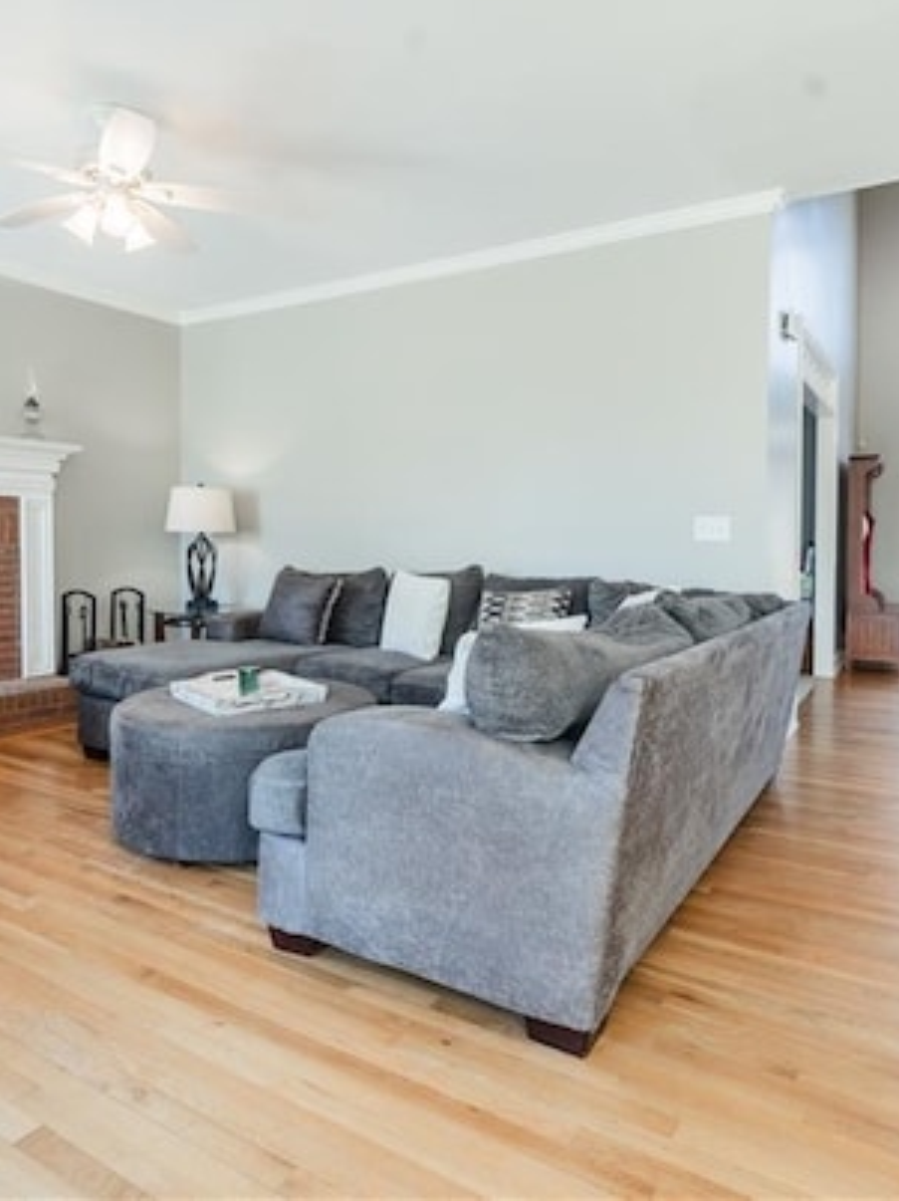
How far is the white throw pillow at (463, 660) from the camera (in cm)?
221.4
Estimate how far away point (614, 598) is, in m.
3.820
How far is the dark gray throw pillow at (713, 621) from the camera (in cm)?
251.2
